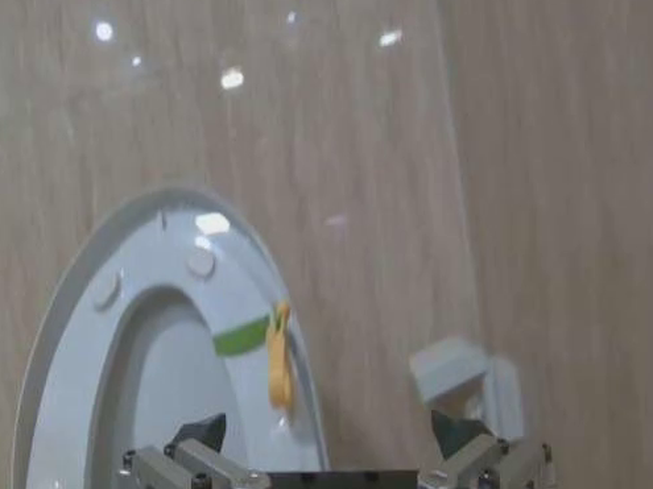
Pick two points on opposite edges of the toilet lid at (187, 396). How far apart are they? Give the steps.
True size: about 36.8 cm
Edges: (21, 396), (314, 396)
Size in pixels = 314 - 21 = 293 px
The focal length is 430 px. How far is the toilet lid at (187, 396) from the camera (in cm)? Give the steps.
Distance = focal length * true size / size in pixels = 430 * 36.8 / 293 = 54.0 cm
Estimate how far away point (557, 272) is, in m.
0.583
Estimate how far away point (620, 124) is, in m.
0.428
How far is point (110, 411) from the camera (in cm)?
53.5
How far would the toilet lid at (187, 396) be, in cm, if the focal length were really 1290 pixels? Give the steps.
Distance = focal length * true size / size in pixels = 1290 * 36.8 / 293 = 162.0 cm
